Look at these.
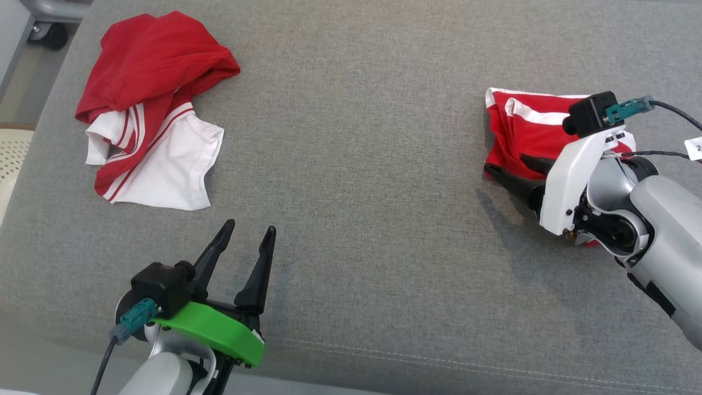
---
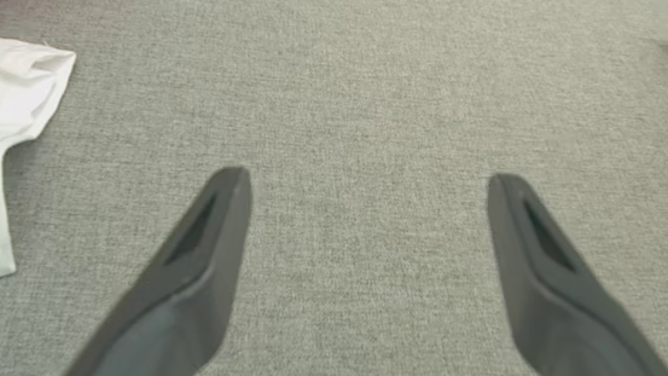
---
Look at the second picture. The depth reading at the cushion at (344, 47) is 272mm.
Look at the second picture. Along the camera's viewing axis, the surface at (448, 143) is 242mm out.
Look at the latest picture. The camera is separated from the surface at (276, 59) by 258mm.
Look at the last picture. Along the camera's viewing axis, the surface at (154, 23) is 260mm out.
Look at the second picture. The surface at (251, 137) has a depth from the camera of 225mm.
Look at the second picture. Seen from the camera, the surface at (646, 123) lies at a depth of 276mm.
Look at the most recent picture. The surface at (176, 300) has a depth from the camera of 76mm.
